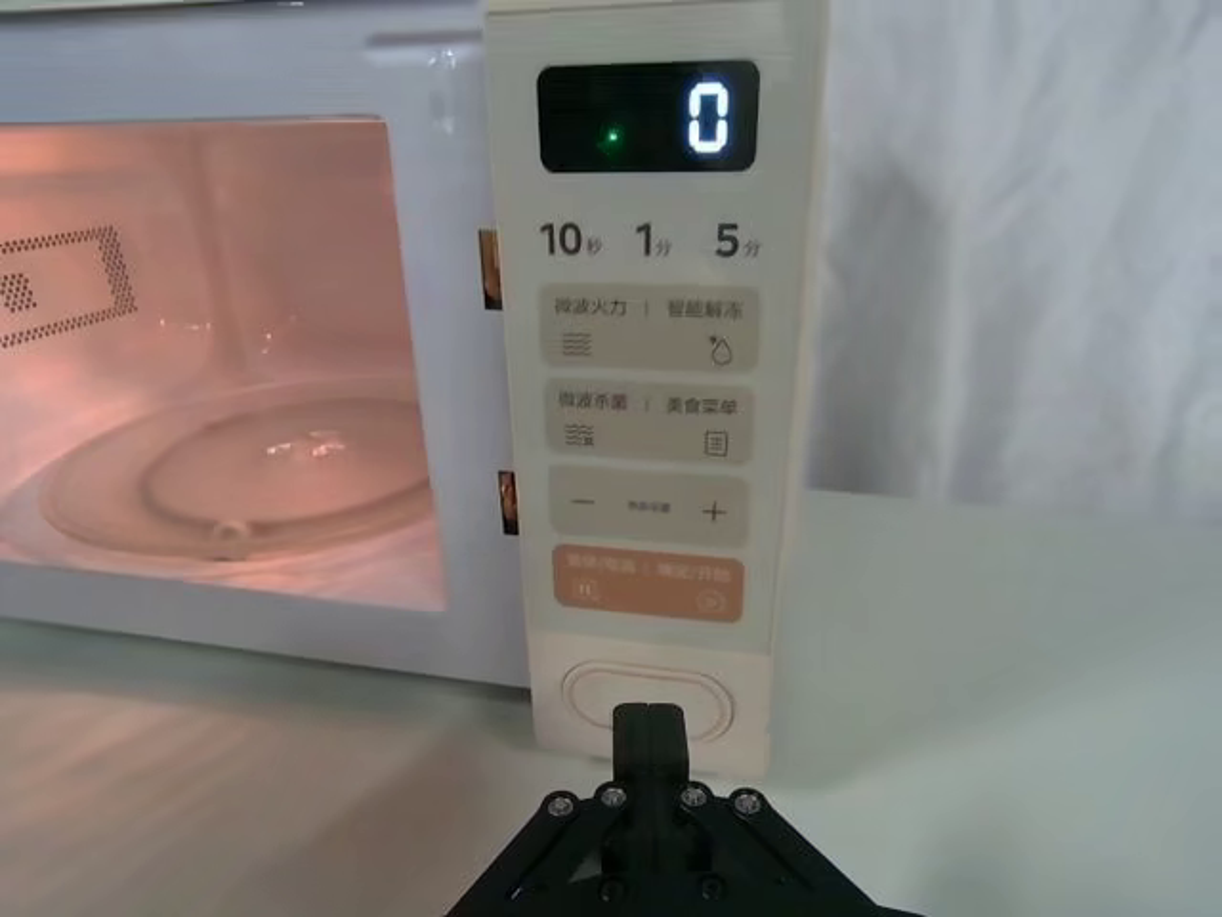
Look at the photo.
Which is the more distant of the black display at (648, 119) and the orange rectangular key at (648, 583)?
The orange rectangular key
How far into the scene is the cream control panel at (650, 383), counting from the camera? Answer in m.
0.204m
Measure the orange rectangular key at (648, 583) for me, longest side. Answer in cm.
5.8cm
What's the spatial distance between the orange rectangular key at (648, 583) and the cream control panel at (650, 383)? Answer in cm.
6.4cm
